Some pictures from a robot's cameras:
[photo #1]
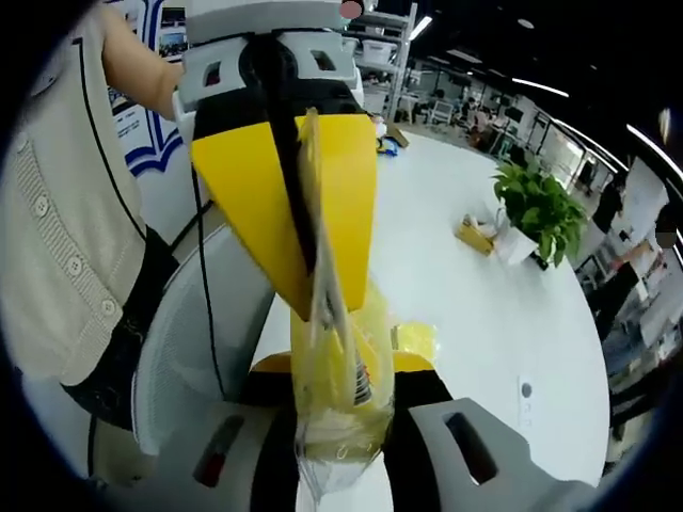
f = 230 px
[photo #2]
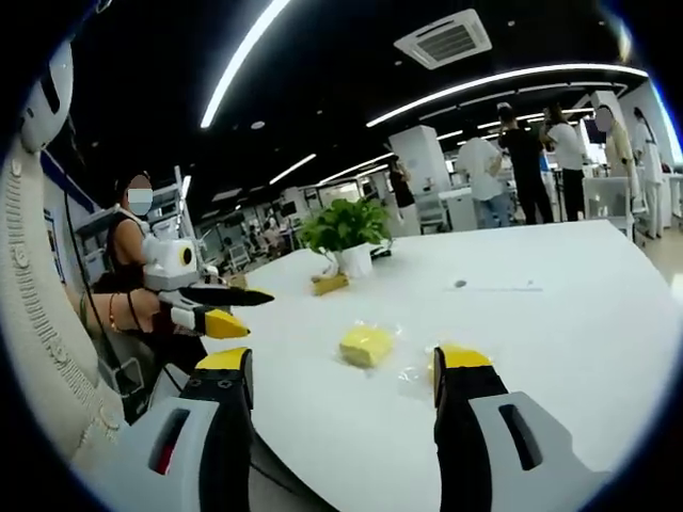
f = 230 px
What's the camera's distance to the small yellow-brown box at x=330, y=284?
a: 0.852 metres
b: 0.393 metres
a
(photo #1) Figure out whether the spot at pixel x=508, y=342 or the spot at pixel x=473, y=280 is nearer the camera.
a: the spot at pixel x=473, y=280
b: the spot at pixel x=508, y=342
b
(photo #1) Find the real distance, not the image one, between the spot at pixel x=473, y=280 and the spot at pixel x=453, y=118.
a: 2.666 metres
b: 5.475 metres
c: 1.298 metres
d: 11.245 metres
b
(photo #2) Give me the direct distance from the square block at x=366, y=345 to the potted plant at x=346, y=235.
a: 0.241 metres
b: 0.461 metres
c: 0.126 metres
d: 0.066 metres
b
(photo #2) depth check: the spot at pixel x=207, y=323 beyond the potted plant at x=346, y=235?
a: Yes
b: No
b
